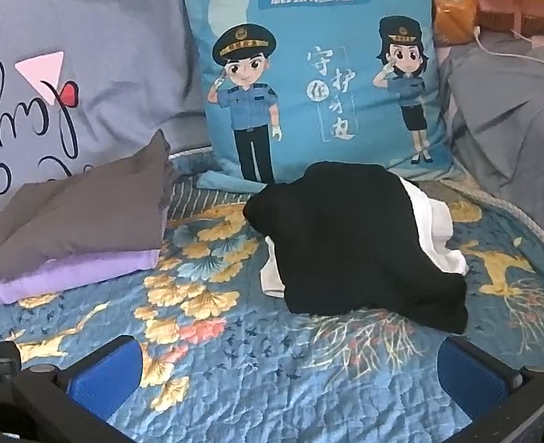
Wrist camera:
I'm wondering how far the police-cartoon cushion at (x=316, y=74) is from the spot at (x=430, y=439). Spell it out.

fifty-four centimetres

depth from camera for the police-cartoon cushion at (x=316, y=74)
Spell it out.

sixty-nine centimetres

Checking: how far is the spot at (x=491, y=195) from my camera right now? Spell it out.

sixty-five centimetres

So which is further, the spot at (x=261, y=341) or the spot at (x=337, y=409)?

the spot at (x=261, y=341)

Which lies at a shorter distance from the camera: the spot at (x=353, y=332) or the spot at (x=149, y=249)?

the spot at (x=353, y=332)

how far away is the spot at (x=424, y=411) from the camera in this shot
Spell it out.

thirty-eight centimetres

